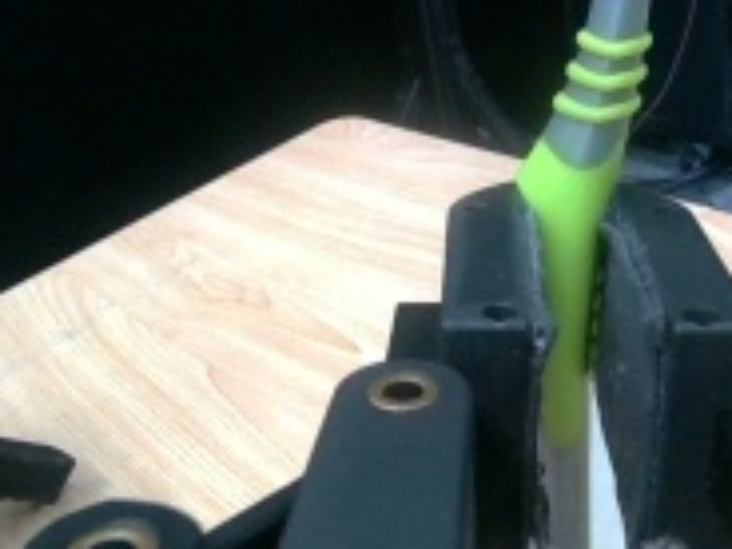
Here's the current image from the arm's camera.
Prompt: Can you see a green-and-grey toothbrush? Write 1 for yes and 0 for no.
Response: 1

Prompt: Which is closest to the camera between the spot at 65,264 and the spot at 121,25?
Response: Should be the spot at 65,264.

